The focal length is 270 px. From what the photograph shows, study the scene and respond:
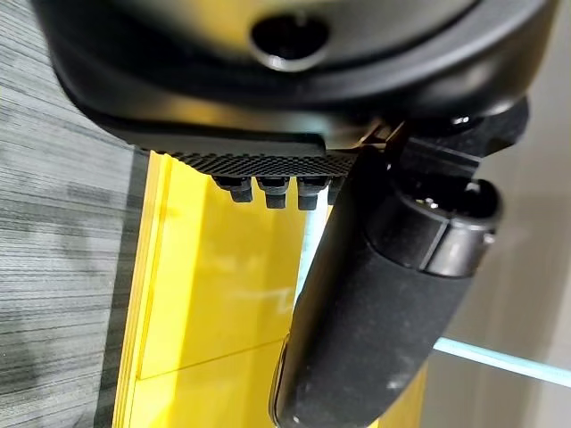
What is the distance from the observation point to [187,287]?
1.778ft

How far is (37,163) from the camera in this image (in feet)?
1.64

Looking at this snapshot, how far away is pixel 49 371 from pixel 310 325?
2.396ft

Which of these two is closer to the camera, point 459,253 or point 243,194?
point 459,253

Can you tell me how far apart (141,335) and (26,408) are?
29.5cm

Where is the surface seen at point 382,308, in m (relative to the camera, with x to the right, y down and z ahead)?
(0.021, 0.021, 0.068)

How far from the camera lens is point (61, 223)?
1.757ft

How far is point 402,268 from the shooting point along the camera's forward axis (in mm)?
62

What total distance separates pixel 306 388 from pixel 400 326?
0.04 m

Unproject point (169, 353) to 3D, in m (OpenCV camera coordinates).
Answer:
(-0.250, 0.249, 0.524)

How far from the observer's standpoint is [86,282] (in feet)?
1.89

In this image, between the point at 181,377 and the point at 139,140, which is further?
the point at 181,377

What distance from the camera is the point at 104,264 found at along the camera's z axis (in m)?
0.60

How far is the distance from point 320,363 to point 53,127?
0.68 m

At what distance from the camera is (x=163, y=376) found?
0.52 meters

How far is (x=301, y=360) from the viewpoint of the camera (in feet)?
0.27

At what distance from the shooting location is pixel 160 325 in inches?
19.81

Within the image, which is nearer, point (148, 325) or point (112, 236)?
point (148, 325)

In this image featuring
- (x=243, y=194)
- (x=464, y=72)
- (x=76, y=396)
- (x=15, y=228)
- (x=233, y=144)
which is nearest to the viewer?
(x=464, y=72)

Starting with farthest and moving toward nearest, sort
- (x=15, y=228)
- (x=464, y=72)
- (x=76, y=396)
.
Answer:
(x=76, y=396) > (x=15, y=228) > (x=464, y=72)

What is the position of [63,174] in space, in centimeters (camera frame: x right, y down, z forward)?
(-46.4, -9.9, 53.2)

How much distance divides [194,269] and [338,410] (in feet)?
1.69

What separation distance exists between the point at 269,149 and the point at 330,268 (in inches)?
1.35
